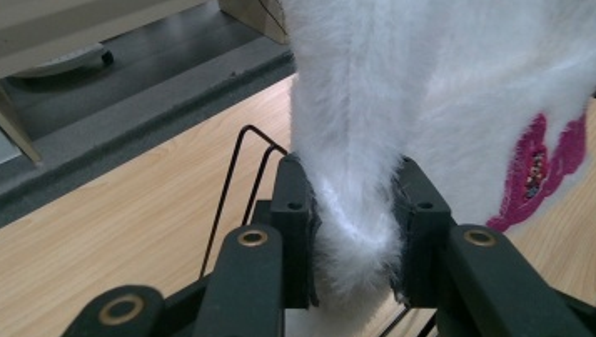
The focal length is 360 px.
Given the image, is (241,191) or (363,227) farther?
(241,191)

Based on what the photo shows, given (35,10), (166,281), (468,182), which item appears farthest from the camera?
(35,10)

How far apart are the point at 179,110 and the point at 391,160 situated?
149.0cm

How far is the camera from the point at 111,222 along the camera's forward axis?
406 millimetres

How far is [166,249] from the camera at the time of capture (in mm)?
380

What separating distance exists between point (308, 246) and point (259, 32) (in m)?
1.918

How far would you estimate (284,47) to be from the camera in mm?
1743

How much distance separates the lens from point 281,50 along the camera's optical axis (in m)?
1.717

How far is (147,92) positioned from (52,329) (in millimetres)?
1378

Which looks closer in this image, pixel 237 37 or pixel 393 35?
pixel 393 35

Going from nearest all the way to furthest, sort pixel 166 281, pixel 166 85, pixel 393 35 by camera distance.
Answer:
pixel 393 35 → pixel 166 281 → pixel 166 85

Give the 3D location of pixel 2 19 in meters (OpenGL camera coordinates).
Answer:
(-0.849, 0.430, -1.044)

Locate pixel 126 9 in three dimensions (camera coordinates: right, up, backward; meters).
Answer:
(-0.595, 0.552, -1.247)

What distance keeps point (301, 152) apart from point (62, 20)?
1.365m

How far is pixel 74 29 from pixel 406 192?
140.7 centimetres

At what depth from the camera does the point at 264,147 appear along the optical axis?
0.470m

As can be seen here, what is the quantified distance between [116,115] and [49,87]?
1.418 feet

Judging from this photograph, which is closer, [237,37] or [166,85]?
[166,85]

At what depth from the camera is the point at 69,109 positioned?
1514 mm

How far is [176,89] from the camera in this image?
61.60 inches

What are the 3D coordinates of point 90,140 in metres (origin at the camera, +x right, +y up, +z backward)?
(-0.784, 0.105, -1.381)

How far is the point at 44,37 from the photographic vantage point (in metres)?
1.137

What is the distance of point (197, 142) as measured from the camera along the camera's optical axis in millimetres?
483
